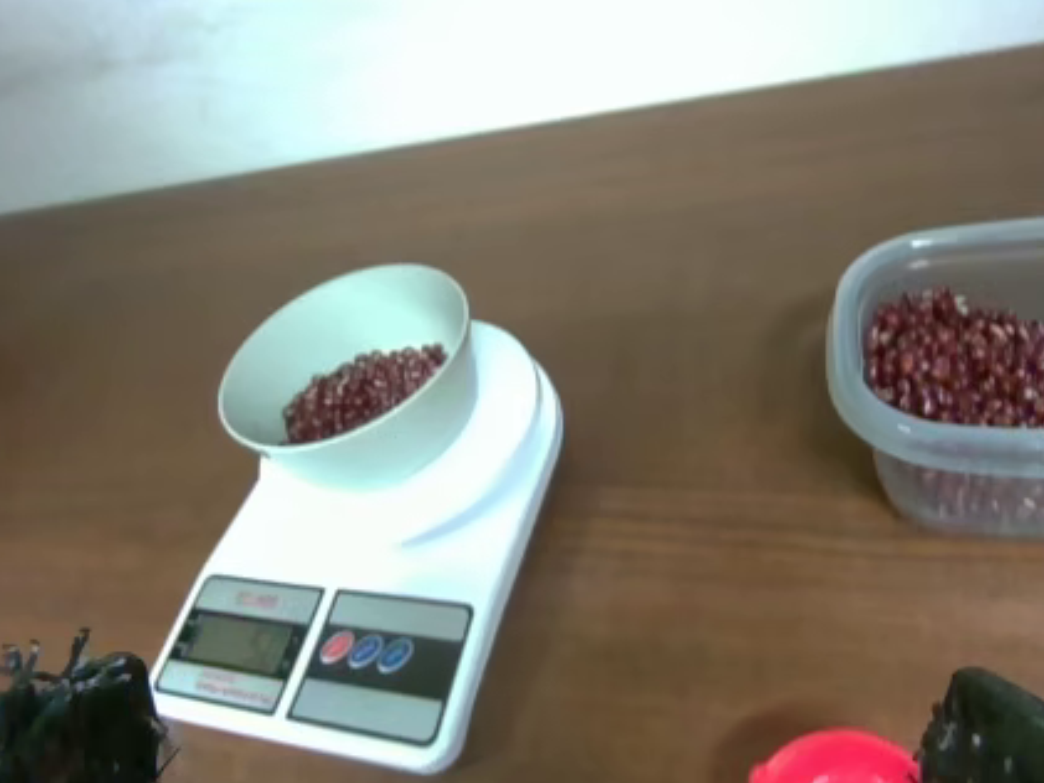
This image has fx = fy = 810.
> How must the white scale seen at (331, 635) translate in the camera frame (left/right, up/down, forward/back) to arrive where the bowl seen at (388, 308) is? A rough figure will do.
right: 1 cm; up: 15 cm; forward: 7 cm
> Is the width of the bowl seen at (388, 308) larger than 25 cm?
no
